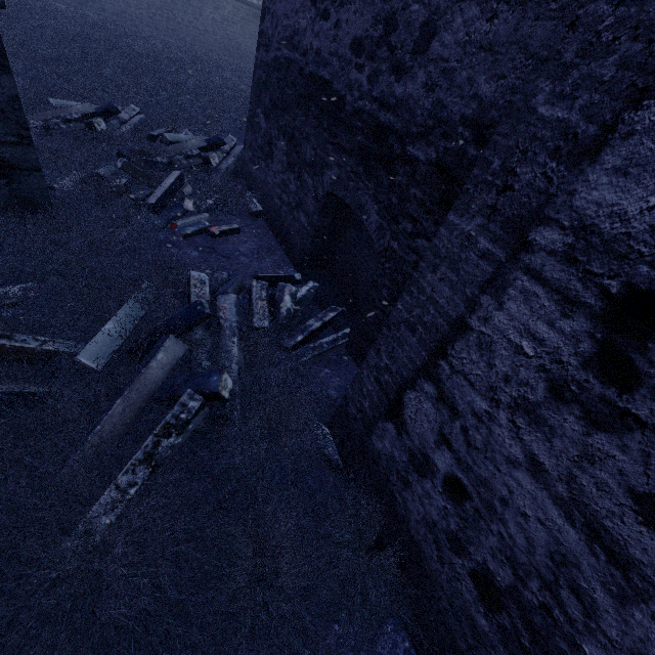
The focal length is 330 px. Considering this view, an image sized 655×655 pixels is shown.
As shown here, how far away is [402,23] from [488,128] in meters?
1.42

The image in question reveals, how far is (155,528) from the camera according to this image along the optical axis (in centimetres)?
190

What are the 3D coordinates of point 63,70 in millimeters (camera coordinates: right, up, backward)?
(-6211, 6066, -7719)

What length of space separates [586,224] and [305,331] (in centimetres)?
305

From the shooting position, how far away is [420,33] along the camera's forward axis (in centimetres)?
268

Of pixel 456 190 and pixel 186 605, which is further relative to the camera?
pixel 456 190

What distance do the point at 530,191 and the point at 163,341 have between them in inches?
103

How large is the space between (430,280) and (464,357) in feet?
1.55

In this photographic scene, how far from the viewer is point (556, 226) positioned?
4.26 ft

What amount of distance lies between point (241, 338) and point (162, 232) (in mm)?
2487

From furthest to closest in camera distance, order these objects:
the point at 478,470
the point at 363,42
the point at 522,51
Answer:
the point at 363,42, the point at 522,51, the point at 478,470

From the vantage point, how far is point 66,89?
7.84 meters

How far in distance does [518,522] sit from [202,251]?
185 inches

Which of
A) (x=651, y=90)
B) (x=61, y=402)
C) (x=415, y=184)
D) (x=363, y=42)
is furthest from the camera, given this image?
(x=363, y=42)

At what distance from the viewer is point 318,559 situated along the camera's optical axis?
230 centimetres

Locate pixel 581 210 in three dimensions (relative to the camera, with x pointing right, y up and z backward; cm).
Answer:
(95, 44, -122)

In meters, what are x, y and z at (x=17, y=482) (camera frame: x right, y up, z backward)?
(-1.83, -0.92, -1.94)

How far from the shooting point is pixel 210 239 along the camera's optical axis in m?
5.07

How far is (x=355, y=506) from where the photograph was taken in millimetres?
2568

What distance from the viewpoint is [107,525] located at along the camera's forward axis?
1.95 meters

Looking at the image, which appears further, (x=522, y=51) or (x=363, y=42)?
(x=363, y=42)

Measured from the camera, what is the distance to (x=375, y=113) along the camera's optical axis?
3236 mm

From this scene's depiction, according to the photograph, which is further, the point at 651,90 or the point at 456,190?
the point at 456,190
